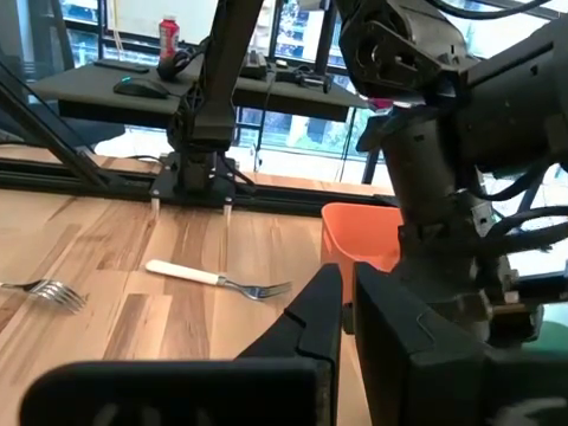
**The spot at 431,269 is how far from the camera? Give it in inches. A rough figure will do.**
Approx. 9 in

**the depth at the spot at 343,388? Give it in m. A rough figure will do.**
Approx. 0.34 m

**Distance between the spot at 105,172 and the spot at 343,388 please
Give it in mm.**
Approx. 479 mm

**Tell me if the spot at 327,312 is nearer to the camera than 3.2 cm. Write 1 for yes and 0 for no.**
0

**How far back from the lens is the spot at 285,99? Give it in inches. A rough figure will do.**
Approx. 37 in

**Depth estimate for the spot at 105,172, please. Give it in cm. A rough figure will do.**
Approx. 61 cm

